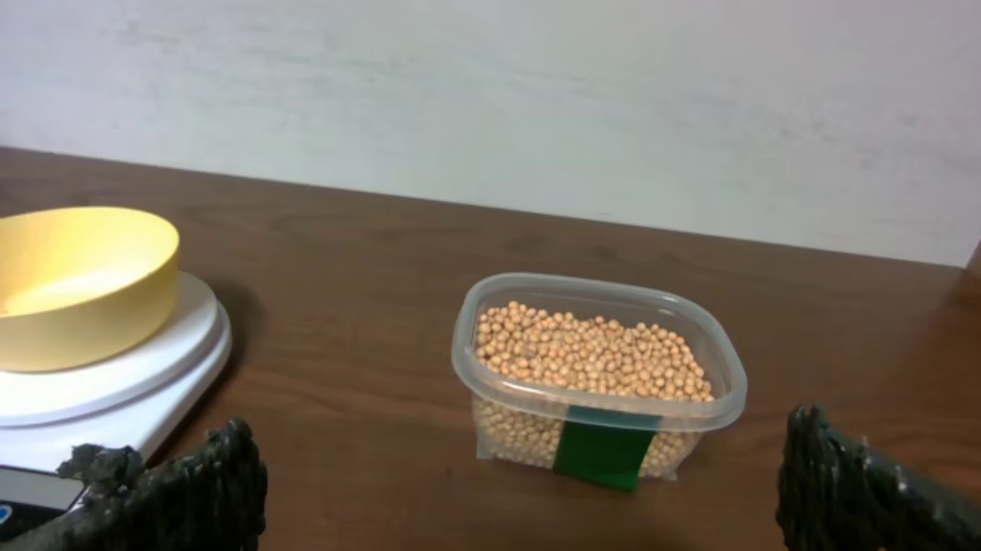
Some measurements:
**Question:** To keep the pale yellow bowl at (87, 256) in the shot while discarding one half, right or left, which half goes?
**Answer:** Right.

**Question:** Which half of the picture (right or left) would you mask so that the pale yellow bowl at (87, 256) stays visible?
**Answer:** Right.

